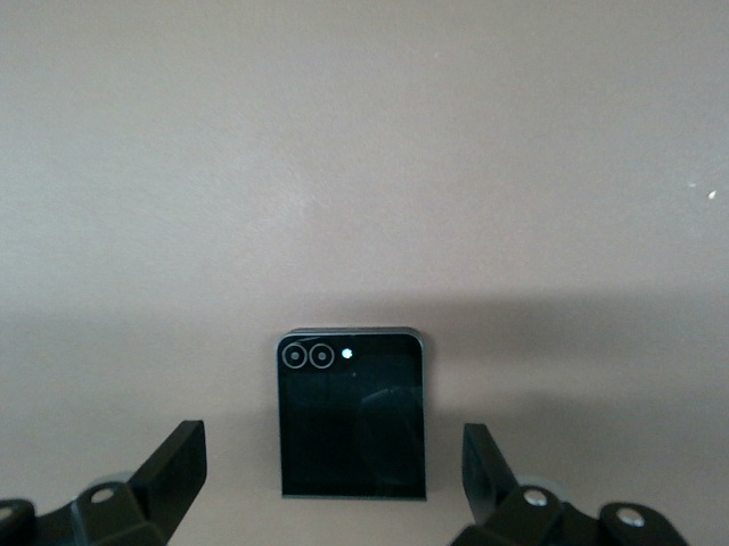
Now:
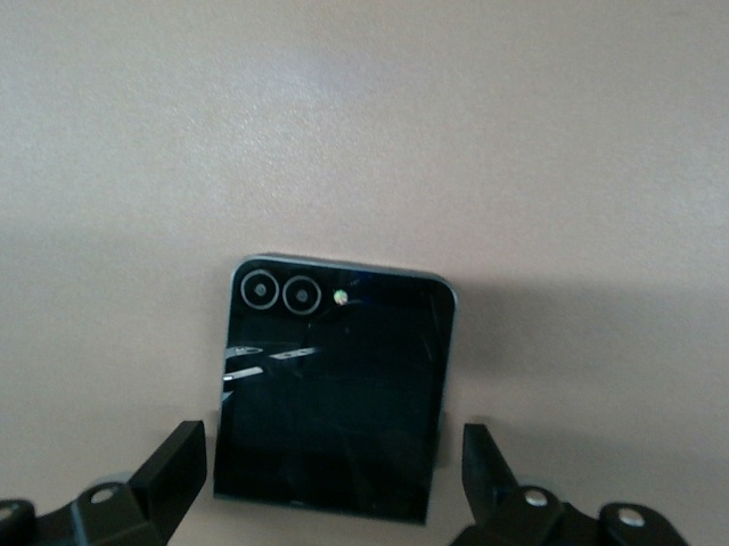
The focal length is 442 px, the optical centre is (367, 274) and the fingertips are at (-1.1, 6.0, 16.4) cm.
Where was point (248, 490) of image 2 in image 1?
[304, 487]
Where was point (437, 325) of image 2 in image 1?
[413, 364]
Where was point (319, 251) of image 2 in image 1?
[332, 322]
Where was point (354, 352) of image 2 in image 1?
[364, 386]
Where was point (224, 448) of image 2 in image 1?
[287, 463]
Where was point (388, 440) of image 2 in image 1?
[391, 446]
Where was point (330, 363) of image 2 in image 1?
[346, 397]
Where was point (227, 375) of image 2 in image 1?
[281, 413]
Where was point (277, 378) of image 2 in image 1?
[313, 412]
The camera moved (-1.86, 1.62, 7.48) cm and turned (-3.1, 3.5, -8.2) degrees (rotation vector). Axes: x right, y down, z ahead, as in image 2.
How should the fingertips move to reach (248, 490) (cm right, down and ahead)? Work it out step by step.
Same point in image 1: (304, 487)
Lens distortion: small
Corrected for the turn = (304, 487) rotated by (3.1, -3.5, 8.2) degrees = (250, 448)
Shift in y = 448 − 490 = -42 px
Pixels from centre = 448 − 274 = 174 px
Depth = (focal length × move down − pixels from centre × move ahead) ÷ shift = (442 × 1.62 − 174 × 7.48) ÷ (-42) = (716.04 − 1301.52) ÷ (-42) = -585.48 ÷ (-42) = 13.9 cm
Right of the camera = (x − centre x) × depth ÷ focal length = (248 − 367) × 13.9 ÷ 442 = -3.7 cm
Down from the camera = (y − centre y) × depth ÷ focal length = (490 − 274) × 13.9 ÷ 442 = 6.8 cm
Offset = (right, down, depth) − fingertips = (-3.7, 6.8, 13.9) − (-1.1, 6.0, 16.4) = (-2.6, 0.8, -2.5) cm
Between the fingers? maybe
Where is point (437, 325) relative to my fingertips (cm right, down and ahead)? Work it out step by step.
Same point in image 1: (413, 364)
Lens distortion: small
Corrected for the turn = (413, 364) rotated by (3.1, -3.5, 8.2) degrees = (374, 343)
Shift in x = 374 − 437 = -63 px
Pixels from centre = 374 − 367 = 7 px
Depth = (focal length × move right − pixels from centre × move ahead) ÷ shift = (442 × (-1.86) − 7 × 7.48) ÷ (-63) = (-822.12 − 52.36) ÷ (-63) = -874.48 ÷ (-63) = 13.9 cm
Right of the camera = (x − centre x) × depth ÷ focal length = (437 − 367) × 13.9 ÷ 442 = 2.2 cm
Down from the camera = (y − centre y) × depth ÷ focal length = (325 − 274) × 13.9 ÷ 442 = 1.6 cm
Offset = (right, down, depth) − fingertips = (2.2, 1.6, 13.9) − (-1.1, 6.0, 16.4) = (3.3, -4.4, -2.5) cm
Between the fingers? no
